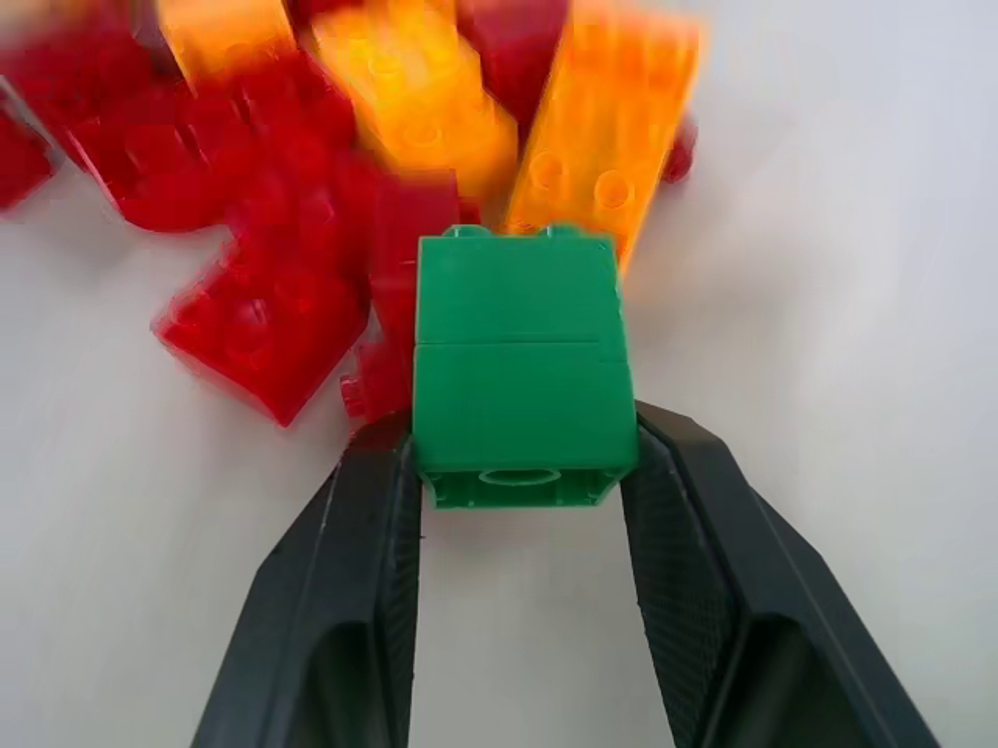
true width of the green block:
3.0 centimeters
